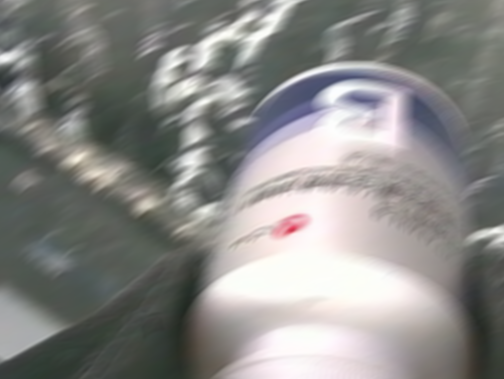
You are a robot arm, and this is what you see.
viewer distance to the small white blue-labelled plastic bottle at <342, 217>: 0.124 m
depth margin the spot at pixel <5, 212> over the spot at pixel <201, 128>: 0.133 m
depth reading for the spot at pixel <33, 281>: 0.529 m
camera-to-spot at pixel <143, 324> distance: 0.106 m
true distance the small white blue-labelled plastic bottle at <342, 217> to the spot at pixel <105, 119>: 0.312 m
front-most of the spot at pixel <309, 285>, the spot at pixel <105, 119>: the spot at pixel <309, 285>
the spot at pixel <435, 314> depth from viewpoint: 0.117 m
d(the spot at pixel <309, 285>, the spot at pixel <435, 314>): 0.020 m
